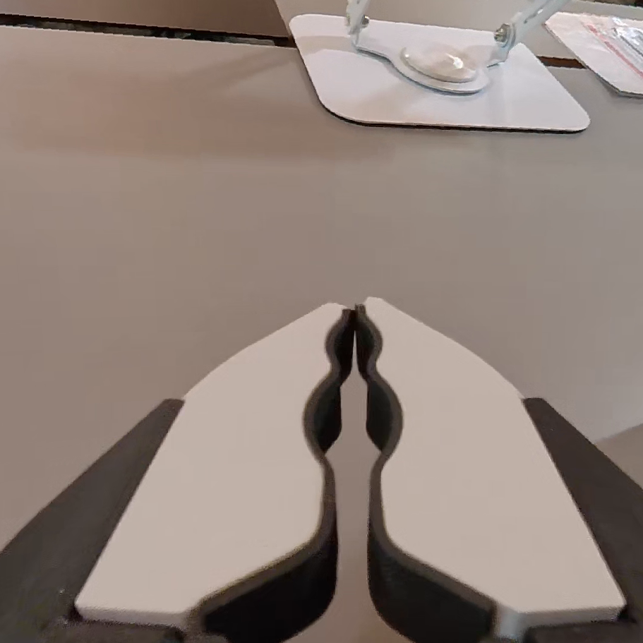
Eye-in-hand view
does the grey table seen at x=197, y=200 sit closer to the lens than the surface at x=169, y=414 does No
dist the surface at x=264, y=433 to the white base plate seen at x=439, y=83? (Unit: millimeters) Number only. 425
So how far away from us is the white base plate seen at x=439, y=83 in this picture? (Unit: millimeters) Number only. 448
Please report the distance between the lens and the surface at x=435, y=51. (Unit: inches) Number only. 18.7
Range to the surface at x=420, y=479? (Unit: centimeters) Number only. 7.8
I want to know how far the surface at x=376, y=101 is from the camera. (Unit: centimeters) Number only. 42.1
